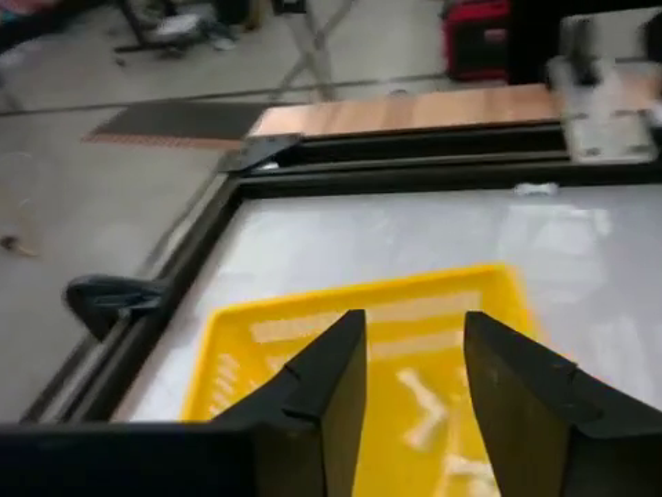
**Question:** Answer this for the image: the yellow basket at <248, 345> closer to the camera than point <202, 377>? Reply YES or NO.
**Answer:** NO

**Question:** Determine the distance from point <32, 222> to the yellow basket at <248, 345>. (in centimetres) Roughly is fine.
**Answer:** 249 centimetres

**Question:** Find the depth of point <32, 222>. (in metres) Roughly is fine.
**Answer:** 2.30 metres

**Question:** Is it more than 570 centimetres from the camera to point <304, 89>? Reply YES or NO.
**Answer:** NO

